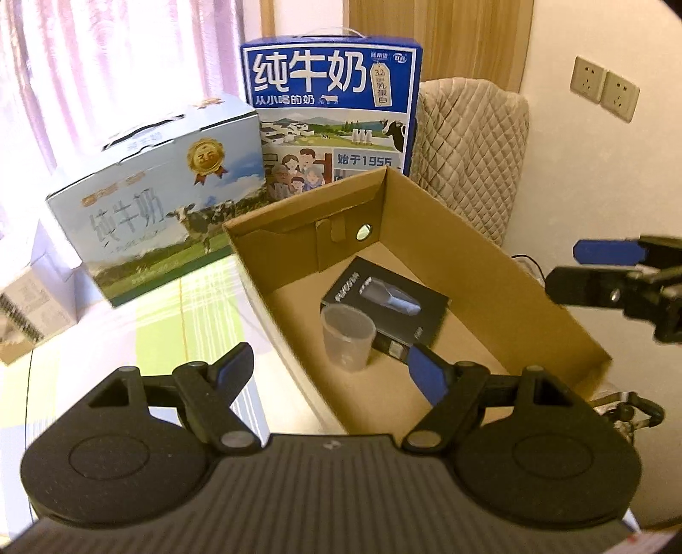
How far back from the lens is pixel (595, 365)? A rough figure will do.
Approx. 206 mm.
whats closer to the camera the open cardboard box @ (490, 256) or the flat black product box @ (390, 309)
The open cardboard box.
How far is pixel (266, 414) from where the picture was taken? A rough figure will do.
Approx. 301 mm.
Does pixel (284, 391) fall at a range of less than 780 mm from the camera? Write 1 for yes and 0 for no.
1
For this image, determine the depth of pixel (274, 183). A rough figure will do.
Approx. 470 mm.
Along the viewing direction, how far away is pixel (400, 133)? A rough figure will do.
Approx. 387 mm.
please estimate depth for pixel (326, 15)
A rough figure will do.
Approx. 414 mm.
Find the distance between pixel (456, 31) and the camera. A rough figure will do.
Approx. 446 mm.
